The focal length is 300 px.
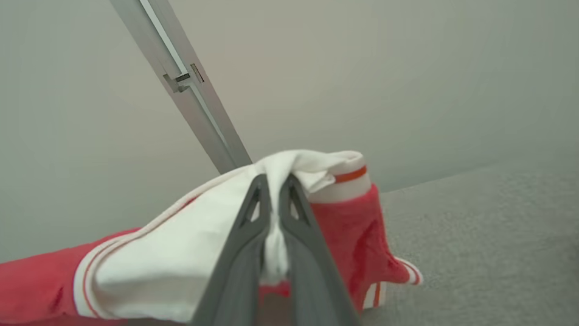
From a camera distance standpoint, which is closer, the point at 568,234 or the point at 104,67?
the point at 568,234

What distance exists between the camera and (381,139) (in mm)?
566

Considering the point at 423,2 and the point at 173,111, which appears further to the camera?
the point at 173,111

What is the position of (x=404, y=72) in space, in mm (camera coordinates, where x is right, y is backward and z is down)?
(184, -497, -147)

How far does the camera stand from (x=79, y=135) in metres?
0.558

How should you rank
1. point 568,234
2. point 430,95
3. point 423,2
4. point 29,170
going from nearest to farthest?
point 568,234
point 423,2
point 430,95
point 29,170

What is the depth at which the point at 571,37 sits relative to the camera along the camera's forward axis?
0.469m

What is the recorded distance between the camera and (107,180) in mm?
620

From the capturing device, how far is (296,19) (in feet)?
1.479

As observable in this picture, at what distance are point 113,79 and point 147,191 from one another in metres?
0.255

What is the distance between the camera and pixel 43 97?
0.510 m

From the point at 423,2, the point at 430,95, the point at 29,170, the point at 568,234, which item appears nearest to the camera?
the point at 568,234

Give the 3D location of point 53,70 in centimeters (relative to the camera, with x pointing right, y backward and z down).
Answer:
(-41.9, -48.4, -16.3)

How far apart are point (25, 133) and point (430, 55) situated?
2.521 feet

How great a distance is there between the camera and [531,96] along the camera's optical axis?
0.521m

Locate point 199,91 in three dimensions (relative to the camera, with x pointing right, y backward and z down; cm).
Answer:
(-15.9, -51.4, -12.7)

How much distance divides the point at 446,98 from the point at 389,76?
10.8 cm

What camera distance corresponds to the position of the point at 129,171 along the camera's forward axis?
608 millimetres

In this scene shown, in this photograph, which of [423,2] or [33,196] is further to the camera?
[33,196]

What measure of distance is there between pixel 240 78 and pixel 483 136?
1.463ft

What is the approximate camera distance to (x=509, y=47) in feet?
1.562

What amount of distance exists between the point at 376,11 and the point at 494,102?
0.855 feet

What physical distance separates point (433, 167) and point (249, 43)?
41.6 cm
